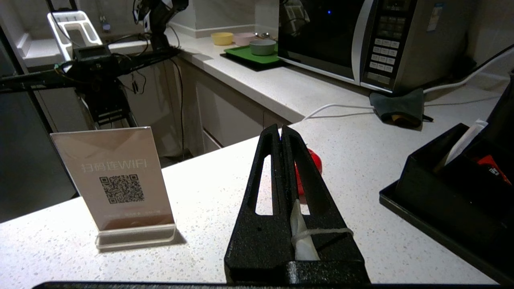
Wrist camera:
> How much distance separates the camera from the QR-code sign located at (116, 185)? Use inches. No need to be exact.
12
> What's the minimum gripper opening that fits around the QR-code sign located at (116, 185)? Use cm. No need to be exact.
10
